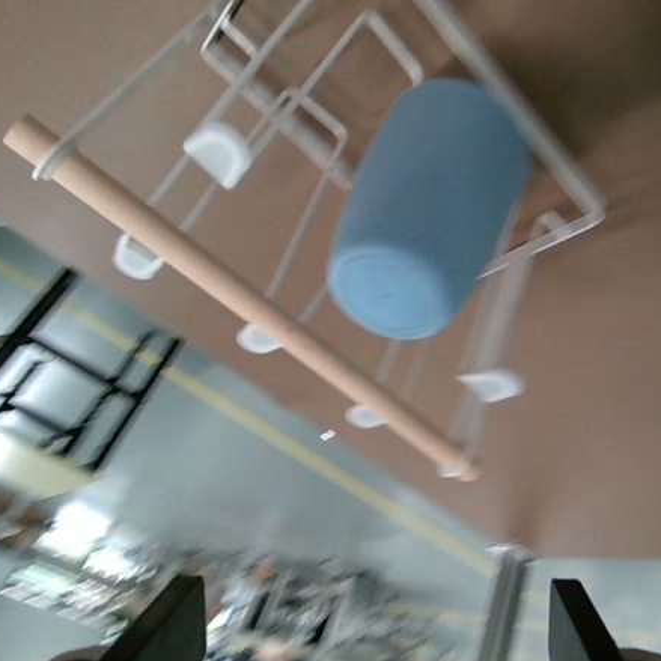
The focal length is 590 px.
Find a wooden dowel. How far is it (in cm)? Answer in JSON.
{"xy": [231, 294], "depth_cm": 24.8}
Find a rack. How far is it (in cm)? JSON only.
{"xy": [542, 143], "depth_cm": 33.2}
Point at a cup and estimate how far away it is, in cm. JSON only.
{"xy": [428, 207], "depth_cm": 24.0}
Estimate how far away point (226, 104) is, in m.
0.234
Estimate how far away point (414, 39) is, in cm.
30.4
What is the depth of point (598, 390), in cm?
51.6
